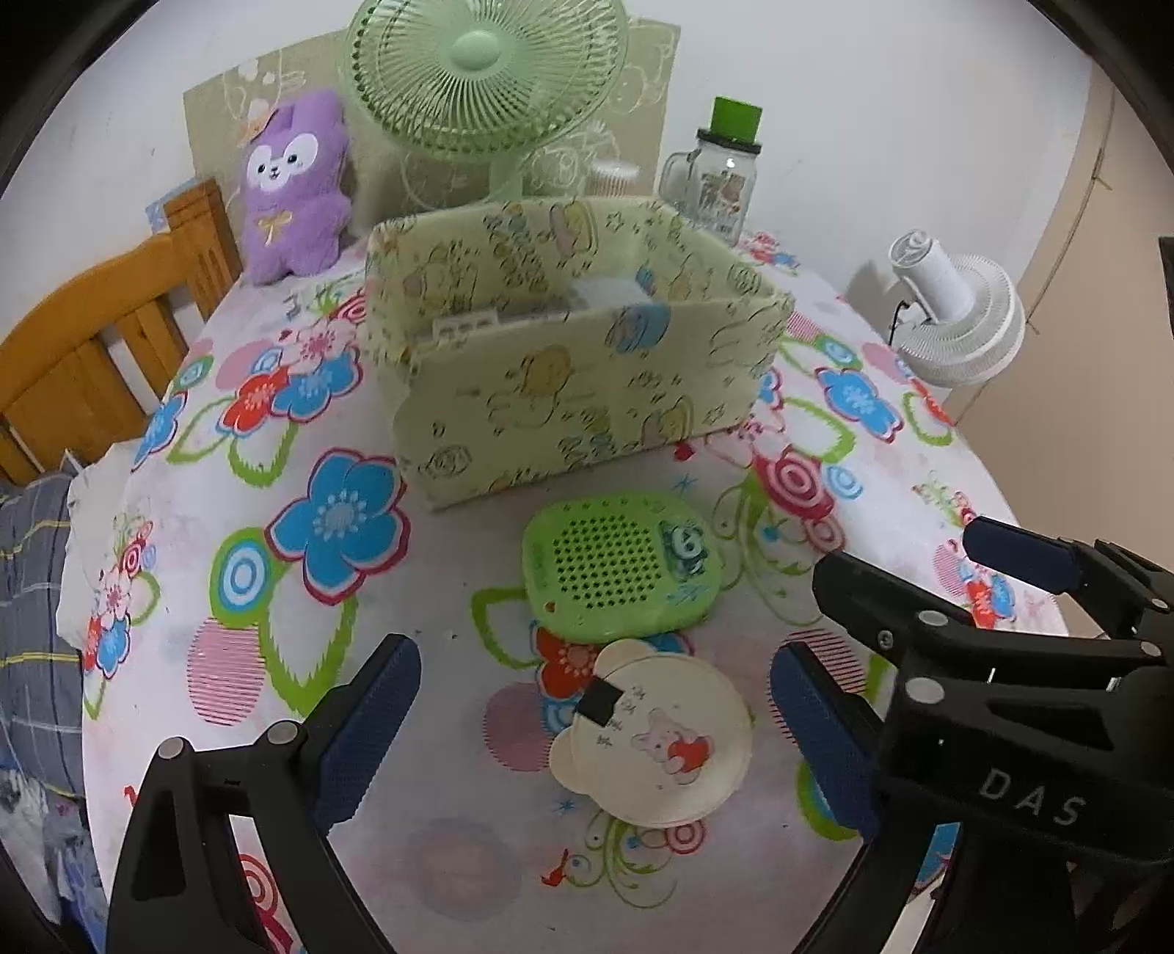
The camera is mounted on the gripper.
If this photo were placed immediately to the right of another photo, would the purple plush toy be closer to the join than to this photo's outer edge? yes
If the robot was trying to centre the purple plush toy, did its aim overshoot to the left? no
